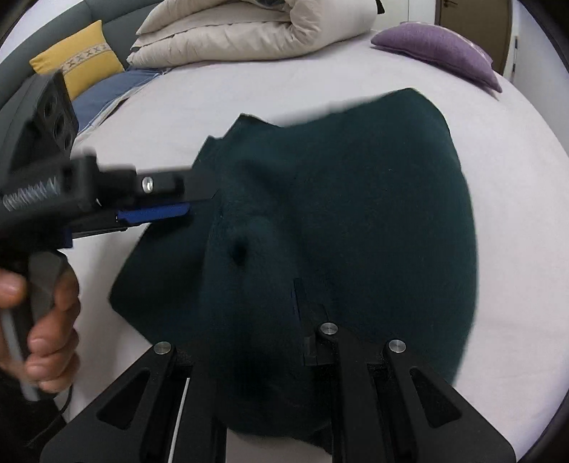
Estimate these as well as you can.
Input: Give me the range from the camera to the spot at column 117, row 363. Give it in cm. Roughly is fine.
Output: 12 cm.
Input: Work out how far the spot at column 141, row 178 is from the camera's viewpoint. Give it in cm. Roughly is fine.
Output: 10 cm.
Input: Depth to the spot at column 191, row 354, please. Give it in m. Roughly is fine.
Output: 0.07 m.
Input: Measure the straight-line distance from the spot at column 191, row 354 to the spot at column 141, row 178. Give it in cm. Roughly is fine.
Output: 9 cm.
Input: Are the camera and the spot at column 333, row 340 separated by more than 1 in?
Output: Yes.
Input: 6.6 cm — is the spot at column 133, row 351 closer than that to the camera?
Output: No.
